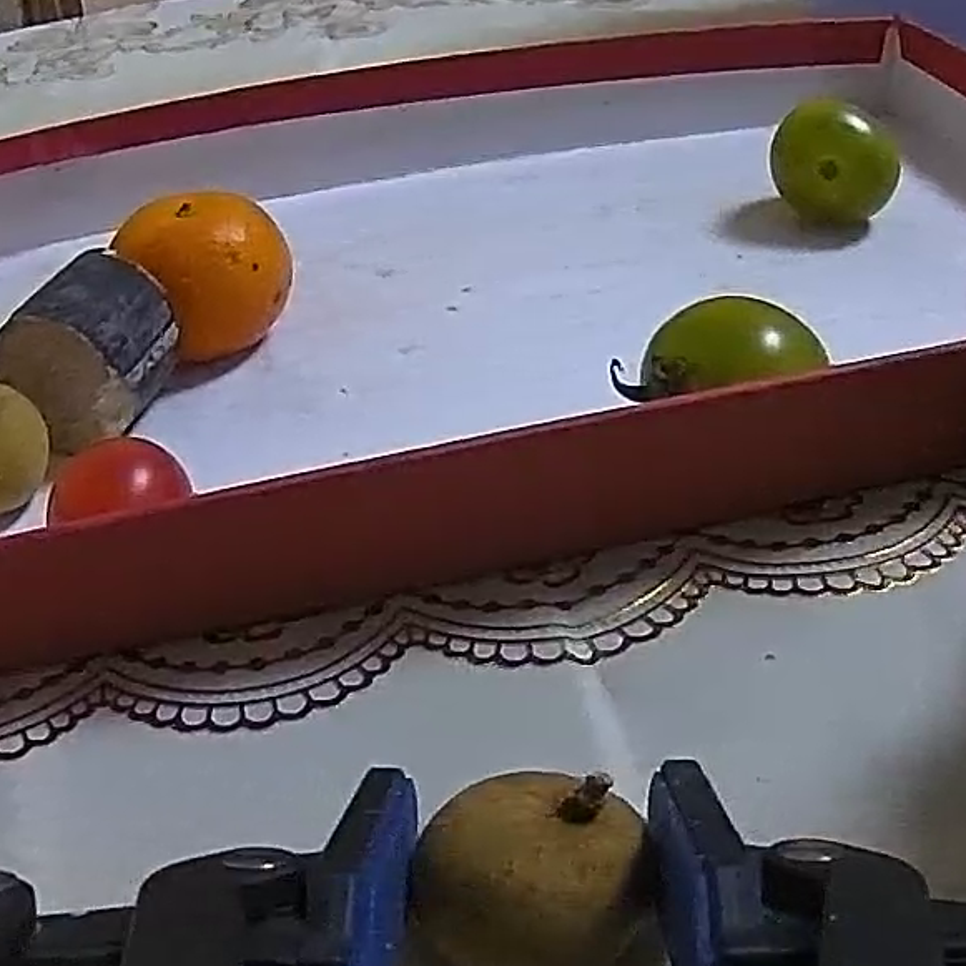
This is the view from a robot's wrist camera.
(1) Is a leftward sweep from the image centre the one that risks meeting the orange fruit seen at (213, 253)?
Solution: yes
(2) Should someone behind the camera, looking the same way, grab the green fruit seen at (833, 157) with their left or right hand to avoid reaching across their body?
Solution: right
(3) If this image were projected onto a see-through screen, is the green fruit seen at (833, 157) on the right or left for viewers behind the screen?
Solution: left
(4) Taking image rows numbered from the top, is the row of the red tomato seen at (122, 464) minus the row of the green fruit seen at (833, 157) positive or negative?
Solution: positive
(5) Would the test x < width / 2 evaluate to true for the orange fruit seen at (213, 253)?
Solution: yes
